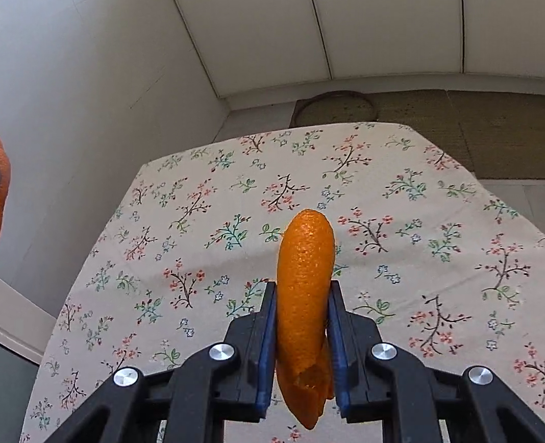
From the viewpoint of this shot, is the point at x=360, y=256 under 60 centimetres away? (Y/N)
Y.

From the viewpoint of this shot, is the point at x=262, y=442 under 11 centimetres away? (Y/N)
N.

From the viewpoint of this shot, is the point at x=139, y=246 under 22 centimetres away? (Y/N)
N.

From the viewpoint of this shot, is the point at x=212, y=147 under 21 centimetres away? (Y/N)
N.

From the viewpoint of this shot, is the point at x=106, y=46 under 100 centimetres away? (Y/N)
Y.

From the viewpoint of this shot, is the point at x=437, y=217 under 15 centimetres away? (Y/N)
N.

